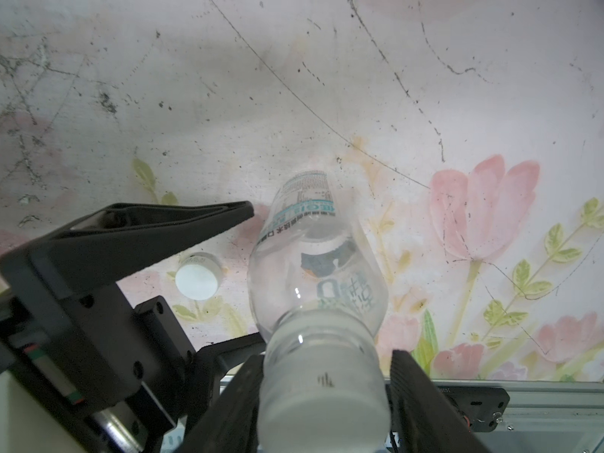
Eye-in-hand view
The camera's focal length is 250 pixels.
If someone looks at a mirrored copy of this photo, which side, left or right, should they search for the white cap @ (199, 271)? Right.
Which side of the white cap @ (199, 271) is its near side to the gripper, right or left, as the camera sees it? Right.
